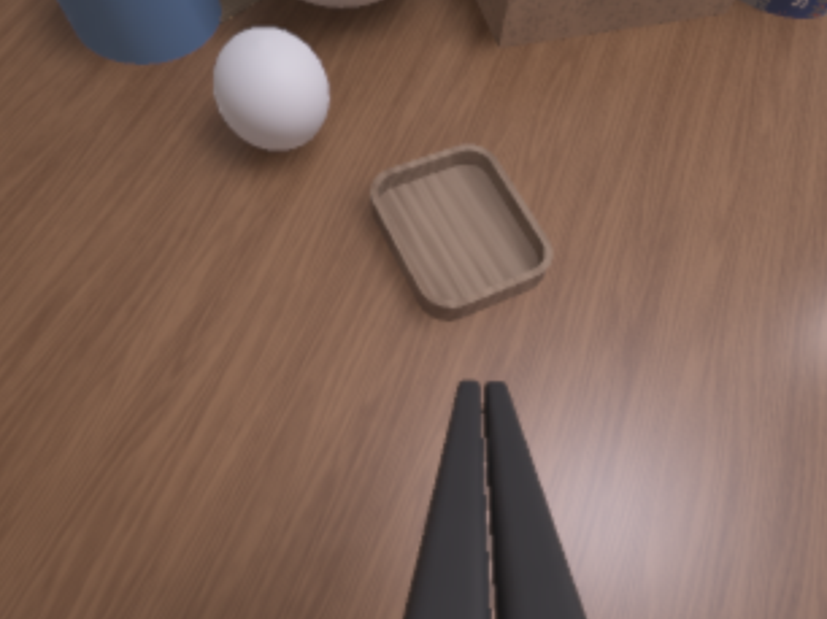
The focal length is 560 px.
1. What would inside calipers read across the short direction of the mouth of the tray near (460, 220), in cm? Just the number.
7.6
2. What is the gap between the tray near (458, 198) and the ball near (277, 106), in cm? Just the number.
4.7
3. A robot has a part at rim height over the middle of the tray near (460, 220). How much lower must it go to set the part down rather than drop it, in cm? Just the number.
1.3
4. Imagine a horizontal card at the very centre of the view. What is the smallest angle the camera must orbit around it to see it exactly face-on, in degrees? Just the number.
27
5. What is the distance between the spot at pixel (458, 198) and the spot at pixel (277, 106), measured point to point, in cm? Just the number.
11.8
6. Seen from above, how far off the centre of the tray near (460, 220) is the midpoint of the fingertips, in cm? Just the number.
14.6
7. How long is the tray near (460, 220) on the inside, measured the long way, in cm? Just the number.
9.3
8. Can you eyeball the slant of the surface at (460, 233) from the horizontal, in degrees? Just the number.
0
